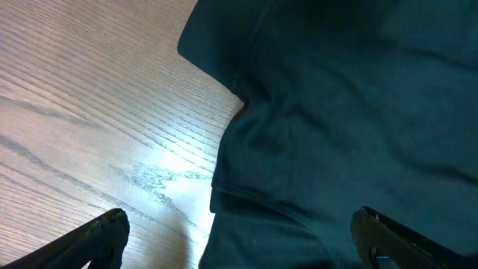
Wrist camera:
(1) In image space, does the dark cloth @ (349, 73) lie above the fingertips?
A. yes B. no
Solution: A. yes
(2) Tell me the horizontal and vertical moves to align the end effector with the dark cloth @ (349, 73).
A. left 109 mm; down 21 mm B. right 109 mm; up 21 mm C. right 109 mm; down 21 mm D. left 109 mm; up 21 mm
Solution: B. right 109 mm; up 21 mm
